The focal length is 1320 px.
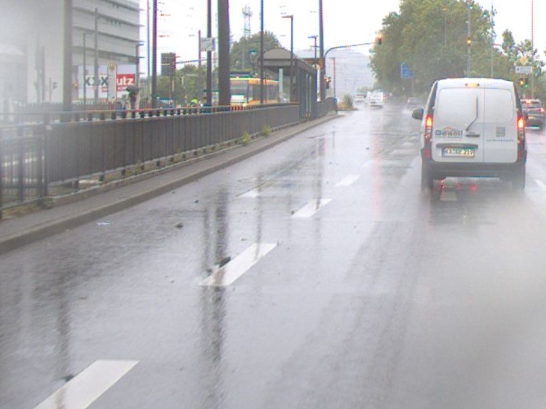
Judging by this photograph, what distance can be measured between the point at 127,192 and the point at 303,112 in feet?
144

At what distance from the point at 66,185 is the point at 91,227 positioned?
269 centimetres

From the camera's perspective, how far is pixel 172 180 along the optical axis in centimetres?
2142

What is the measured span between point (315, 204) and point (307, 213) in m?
1.22

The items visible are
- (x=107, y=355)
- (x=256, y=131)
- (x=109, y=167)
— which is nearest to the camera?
(x=107, y=355)

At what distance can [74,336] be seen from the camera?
865 centimetres

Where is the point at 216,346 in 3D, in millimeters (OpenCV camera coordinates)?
(-329, 809, 8172)

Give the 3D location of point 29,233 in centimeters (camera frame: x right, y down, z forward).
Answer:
(-236, 25, 1361)

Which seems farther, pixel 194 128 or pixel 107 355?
pixel 194 128

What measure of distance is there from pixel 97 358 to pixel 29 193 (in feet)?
26.0

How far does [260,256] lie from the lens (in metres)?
12.7

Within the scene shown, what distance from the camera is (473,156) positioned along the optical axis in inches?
811

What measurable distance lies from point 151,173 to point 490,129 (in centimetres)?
546

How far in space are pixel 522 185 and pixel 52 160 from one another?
7976 mm

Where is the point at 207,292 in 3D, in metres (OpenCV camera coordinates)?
(-0.49, 0.64, 10.45)

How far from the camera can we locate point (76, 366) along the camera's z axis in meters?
7.69

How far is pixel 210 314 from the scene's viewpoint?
944 cm

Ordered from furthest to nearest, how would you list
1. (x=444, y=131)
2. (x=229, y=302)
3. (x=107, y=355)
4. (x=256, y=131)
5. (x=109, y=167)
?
(x=256, y=131)
(x=444, y=131)
(x=109, y=167)
(x=229, y=302)
(x=107, y=355)

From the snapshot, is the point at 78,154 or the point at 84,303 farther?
the point at 78,154

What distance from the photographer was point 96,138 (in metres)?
18.7

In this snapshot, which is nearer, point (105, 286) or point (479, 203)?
point (105, 286)

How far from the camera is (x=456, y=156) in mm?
20643

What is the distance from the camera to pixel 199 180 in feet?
75.8
